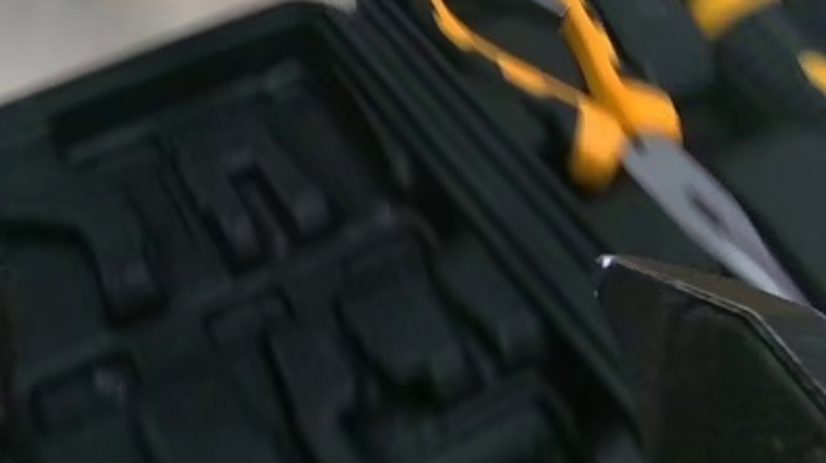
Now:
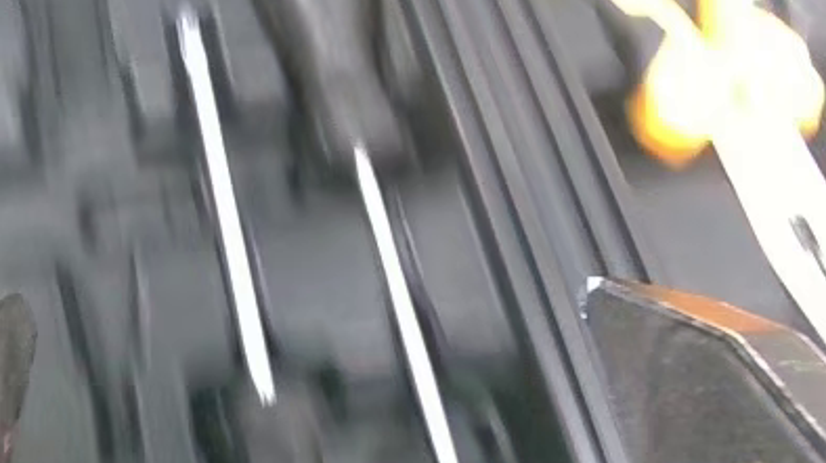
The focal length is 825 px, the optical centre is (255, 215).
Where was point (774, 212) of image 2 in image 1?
[681, 202]
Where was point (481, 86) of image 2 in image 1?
[463, 169]
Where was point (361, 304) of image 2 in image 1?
[432, 332]
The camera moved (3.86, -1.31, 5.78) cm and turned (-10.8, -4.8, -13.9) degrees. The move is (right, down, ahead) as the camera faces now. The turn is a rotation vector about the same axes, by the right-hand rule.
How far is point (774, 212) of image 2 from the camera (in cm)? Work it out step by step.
Match in image 1: (681, 202)
Lens distortion: too large to triangulate
Depth ≈ 14.4 cm
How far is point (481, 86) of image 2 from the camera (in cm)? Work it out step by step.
Match in image 1: (463, 169)
Lens distortion: small
Corrected for the turn = (463, 169) rotated by (10.8, 4.8, 13.9) degrees = (568, 71)
Disparity in x = 568 - 481 = 87 px
Pixels from centre = 568 - 255 = 313 px
Depth = (focal length × move right - pixels from centre × move ahead) / disparity = (825 × 3.86 - 313 × 5.78) / 87 = (3184.5 - 1809.14) / 87 = 1375.36 / 87 = 15.8 cm
